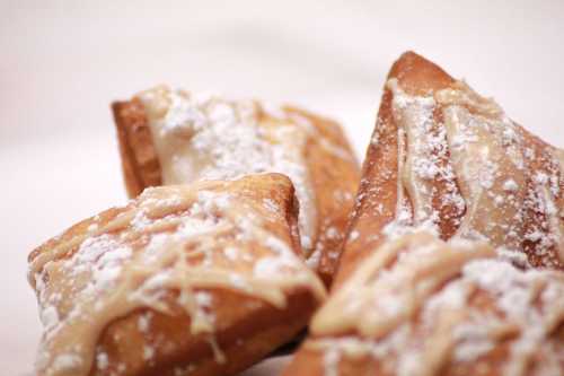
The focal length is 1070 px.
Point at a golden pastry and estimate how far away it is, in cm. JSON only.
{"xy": [239, 152], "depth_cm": 28.0}
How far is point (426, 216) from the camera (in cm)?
23.3
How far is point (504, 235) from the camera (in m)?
0.232
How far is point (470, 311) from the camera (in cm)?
19.6
